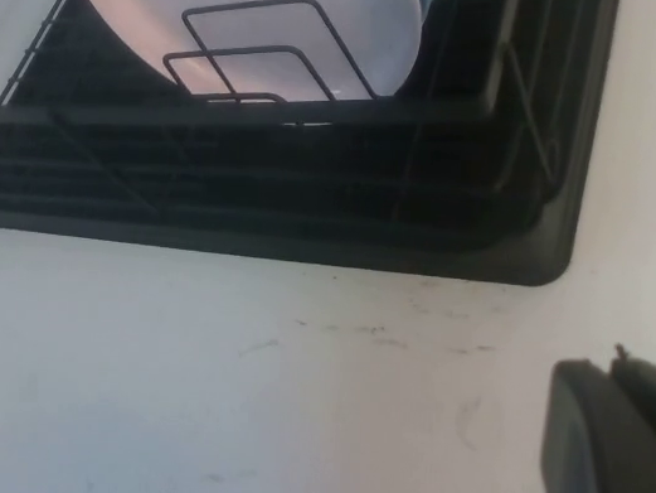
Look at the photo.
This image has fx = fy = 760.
How far off is pixel (137, 156) from whoever took this picture? approximately 48.3 cm
What's the distance from my viewpoint to pixel (192, 356)? approximately 42.2 cm
Please verify whether the lens is less than 30 cm from pixel (207, 449). no
Estimate the camera's range to pixel (45, 325). approximately 48.1 cm
Work out whether pixel (120, 85) or pixel (526, 372) is the more distant one. pixel (120, 85)
